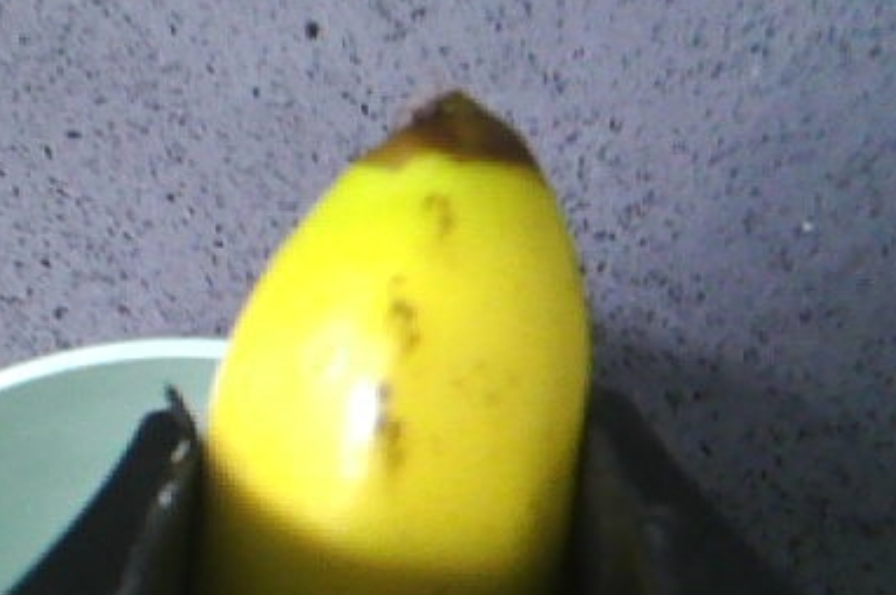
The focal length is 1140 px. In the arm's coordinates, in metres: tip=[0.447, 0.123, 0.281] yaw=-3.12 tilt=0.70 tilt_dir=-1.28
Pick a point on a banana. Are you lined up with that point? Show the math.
Banana: at (402, 385)
Where the gripper would land if lowered vertically: (346, 484)
Offset right in the image ≈ 0.011 m
Offset up in the image ≈ 0.006 m
Image right, in the arm's axes = (cos(yaw), sin(yaw)) = (cos(-3.12), sin(-3.12)) = (-1.000, -0.022)
Image up, in the arm's axes = (-sin(yaw), cos(yaw)) = (0.022, -1.000)
Move = offset right · image right + offset up · image up = 0.011 · (-1.000, -0.022) + 0.006 · (0.022, -1.000) = (-0.011, -0.006) m
Goal = tip + move = (0.447, 0.123) + (-0.011, -0.006) = (0.436, 0.117) m
Length of the move = √((-0.011)² + (-0.006)²) = 0.013 m
Lined up (within 0.02 m)? 0.013 < 0.02, so yes
